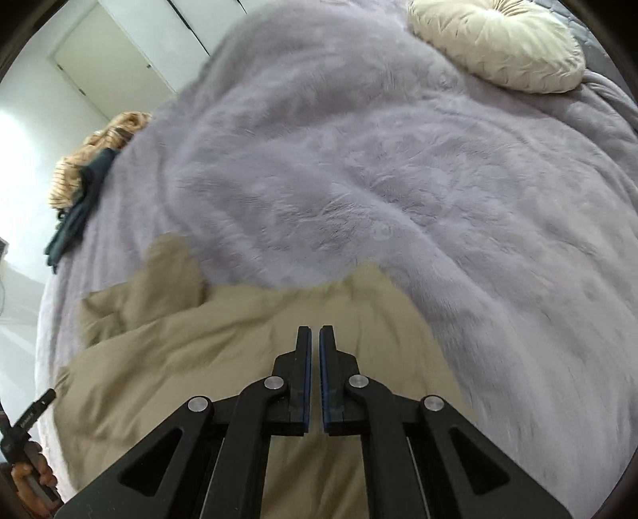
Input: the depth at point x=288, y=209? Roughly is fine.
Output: Point x=288, y=209 sits about 9in away.
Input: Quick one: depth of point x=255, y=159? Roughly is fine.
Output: Depth: 11in.
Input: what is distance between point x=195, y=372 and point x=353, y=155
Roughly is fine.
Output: approx 10in
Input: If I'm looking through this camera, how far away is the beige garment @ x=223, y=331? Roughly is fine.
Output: 6in.
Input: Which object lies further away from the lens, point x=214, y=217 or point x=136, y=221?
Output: Point x=136, y=221.
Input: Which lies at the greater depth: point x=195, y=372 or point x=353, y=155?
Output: Point x=353, y=155 is the farther one.
